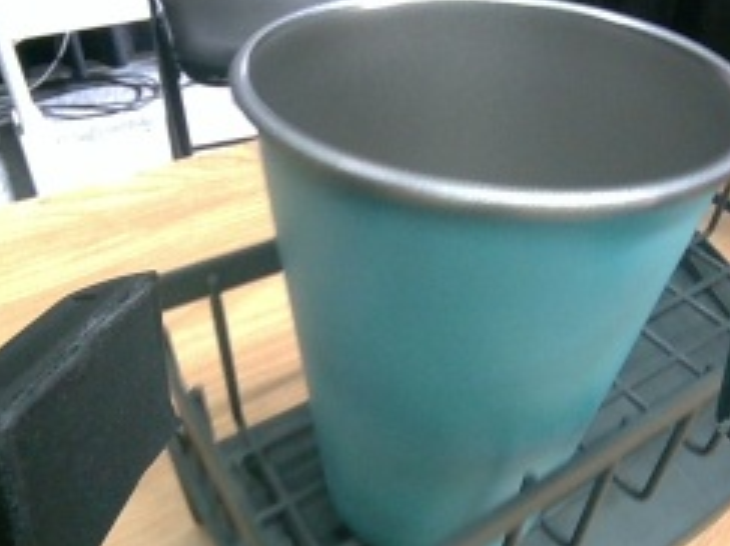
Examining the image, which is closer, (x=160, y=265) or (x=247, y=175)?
(x=160, y=265)

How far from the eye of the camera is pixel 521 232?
0.269 ft

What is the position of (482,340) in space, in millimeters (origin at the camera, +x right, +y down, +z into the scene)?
(18, 10, 97)

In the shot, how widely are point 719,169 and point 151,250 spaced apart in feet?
0.962

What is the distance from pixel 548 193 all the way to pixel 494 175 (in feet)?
0.268

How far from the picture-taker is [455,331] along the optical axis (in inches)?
3.81

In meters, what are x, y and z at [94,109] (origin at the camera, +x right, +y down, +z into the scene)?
(-0.736, -0.446, 1.807)

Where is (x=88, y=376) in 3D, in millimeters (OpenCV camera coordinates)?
(-31, 12, 74)

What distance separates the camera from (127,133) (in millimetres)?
1712

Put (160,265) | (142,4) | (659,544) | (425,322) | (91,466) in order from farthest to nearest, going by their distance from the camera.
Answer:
(142,4) > (160,265) > (659,544) > (425,322) > (91,466)

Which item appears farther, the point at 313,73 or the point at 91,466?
the point at 313,73

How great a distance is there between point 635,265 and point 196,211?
301 mm

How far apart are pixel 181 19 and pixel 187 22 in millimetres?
17

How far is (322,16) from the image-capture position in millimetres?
132

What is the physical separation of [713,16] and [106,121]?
1.478 metres

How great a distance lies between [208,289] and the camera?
0.160m

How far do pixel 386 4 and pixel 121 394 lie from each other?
0.323 ft

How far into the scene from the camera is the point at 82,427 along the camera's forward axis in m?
0.073

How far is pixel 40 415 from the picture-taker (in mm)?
65

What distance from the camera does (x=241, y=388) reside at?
0.859ft

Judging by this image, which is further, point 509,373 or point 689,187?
point 509,373

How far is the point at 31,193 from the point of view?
1504 millimetres

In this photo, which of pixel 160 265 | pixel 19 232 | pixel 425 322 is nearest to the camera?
pixel 425 322
